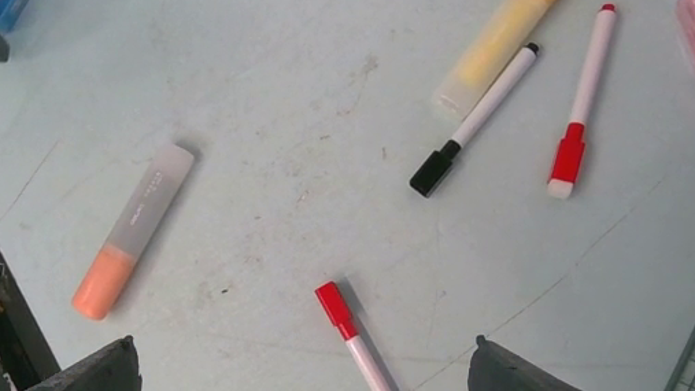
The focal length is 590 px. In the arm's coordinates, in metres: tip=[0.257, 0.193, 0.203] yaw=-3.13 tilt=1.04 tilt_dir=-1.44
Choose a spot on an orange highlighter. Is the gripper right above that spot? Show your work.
Orange highlighter: pixel (144, 211)
Spot straight below the gripper: (373, 359)
Gap right in the picture ≈ -0.137 m
Gap up in the picture ≈ 0.090 m
Picture right, in the arm's axes = (cos(yaw), sin(yaw)) = (cos(-3.13), sin(-3.13)) = (-1.000, -0.012)
Picture up, in the arm's axes = (-sin(yaw), cos(yaw)) = (0.012, -1.000)
Move = gap right · picture right + gap up · picture up = -0.137 · (-1.000, -0.012) + 0.090 · (0.012, -1.000) = (0.138, -0.088) m
Goal = tip + move = (0.257, 0.193) + (0.138, -0.088) = (0.395, 0.105) m
Distance to move = √(0.138² + (-0.088)²) = 0.164 m
Lined up (within 0.02 m)? 0.164 ≥ 0.02, so no
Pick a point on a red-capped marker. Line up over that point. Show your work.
Red-capped marker: pixel (331, 298)
Spot straight below the gripper: (373, 359)
Gap right in the picture ≈ -0.023 m
Gap up in the picture ≈ 0.034 m
Picture right, in the arm's axes = (cos(yaw), sin(yaw)) = (cos(-3.13), sin(-3.13)) = (-1.000, -0.012)
Picture up, in the arm's axes = (-sin(yaw), cos(yaw)) = (0.012, -1.000)
Move = gap right · picture right + gap up · picture up = -0.023 · (-1.000, -0.012) + 0.034 · (0.012, -1.000) = (0.023, -0.034) m
Goal = tip + move = (0.257, 0.193) + (0.023, -0.034) = (0.280, 0.159) m
Distance to move = √(0.023² + (-0.034)²) = 0.041 m
Lined up to begin with (within 0.02 m)? 0.041 ≥ 0.02, so no
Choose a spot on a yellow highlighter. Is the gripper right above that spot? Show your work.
Yellow highlighter: pixel (524, 2)
Spot straight below the gripper: (373, 359)
Gap right in the picture ≈ 0.089 m
Gap up in the picture ≈ 0.195 m
Picture right, in the arm's axes = (cos(yaw), sin(yaw)) = (cos(-3.13), sin(-3.13)) = (-1.000, -0.012)
Picture up, in the arm's axes = (-sin(yaw), cos(yaw)) = (0.012, -1.000)
Move = gap right · picture right + gap up · picture up = 0.089 · (-1.000, -0.012) + 0.195 · (0.012, -1.000) = (-0.087, -0.196) m
Goal = tip + move = (0.257, 0.193) + (-0.087, -0.196) = (0.170, -0.003) m
Distance to move = √((-0.087)² + (-0.196)²) = 0.214 m
Lined up (within 0.02 m)? 0.214 ≥ 0.02, so no
